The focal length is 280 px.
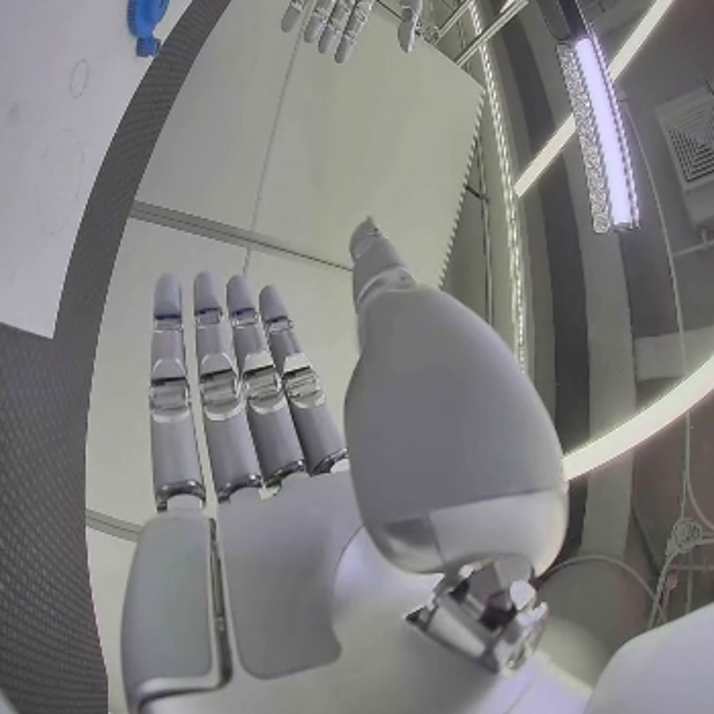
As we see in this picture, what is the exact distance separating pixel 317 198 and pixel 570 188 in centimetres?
183.9

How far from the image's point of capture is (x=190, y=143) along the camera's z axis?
0.821 meters

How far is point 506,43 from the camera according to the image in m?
1.415

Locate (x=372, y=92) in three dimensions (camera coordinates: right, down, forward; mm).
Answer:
(60, -833, 878)

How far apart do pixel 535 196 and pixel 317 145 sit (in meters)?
1.689

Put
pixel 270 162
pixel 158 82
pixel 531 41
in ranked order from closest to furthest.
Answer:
1. pixel 158 82
2. pixel 270 162
3. pixel 531 41

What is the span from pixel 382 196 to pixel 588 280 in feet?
5.169

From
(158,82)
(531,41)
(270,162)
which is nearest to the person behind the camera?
(158,82)

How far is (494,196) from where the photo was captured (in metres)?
1.729

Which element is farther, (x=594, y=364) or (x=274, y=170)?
(x=594, y=364)

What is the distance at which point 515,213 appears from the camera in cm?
158.0

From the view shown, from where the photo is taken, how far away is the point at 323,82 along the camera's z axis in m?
0.845

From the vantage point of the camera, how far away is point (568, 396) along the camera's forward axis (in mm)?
1654

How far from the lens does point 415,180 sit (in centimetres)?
102.1

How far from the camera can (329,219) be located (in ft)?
3.297

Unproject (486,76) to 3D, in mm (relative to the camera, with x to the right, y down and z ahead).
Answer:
(918, -1531, 1363)

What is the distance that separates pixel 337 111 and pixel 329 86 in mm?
92

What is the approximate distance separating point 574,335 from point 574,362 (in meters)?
0.151

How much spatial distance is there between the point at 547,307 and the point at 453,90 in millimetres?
1418

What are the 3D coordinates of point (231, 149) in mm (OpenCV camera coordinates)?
(-499, -633, 879)

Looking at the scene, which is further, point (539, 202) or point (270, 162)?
point (539, 202)

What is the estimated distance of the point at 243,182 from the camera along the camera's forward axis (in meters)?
0.917
